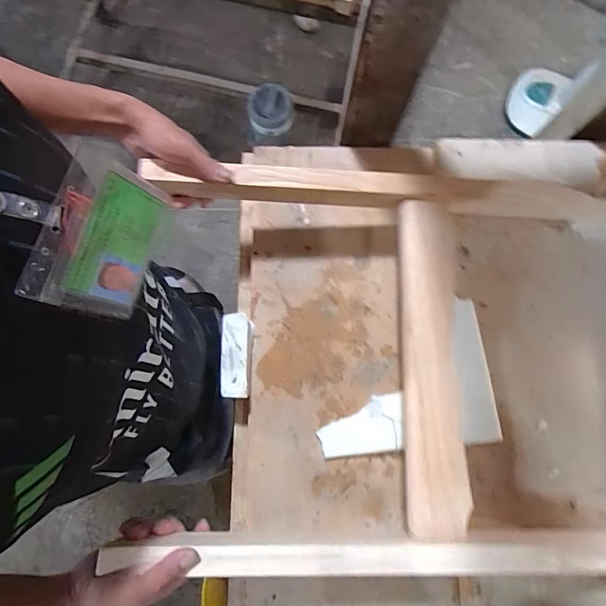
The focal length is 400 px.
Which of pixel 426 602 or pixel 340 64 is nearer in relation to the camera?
pixel 426 602

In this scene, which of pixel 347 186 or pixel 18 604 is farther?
pixel 347 186

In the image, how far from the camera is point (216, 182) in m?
0.526

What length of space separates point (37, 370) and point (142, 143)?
0.340 m

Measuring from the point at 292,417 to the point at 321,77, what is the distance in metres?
1.589

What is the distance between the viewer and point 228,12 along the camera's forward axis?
174.1cm

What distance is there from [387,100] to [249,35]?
1424 mm

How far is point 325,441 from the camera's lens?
59.8cm

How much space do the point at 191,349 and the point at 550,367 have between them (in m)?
0.535

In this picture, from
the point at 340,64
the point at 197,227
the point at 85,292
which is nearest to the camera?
the point at 85,292

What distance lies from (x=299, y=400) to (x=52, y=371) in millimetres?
402

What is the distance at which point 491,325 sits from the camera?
62.1 cm

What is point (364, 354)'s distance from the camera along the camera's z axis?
629 mm

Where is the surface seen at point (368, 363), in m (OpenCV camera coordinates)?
(0.103, 0.096, 0.628)

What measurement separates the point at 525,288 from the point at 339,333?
30.5 centimetres

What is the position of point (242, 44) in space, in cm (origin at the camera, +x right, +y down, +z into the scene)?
(-26.4, -112.1, 173.5)

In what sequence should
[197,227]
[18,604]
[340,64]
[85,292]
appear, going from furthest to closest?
[340,64] → [197,227] → [18,604] → [85,292]

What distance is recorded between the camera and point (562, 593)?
541mm

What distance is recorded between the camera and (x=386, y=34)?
502 millimetres

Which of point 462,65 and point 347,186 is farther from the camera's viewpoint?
point 462,65

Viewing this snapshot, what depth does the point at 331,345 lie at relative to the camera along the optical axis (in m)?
0.630

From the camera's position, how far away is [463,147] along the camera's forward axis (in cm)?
67.5

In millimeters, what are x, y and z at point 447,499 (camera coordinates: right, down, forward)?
(180, 244, 493)
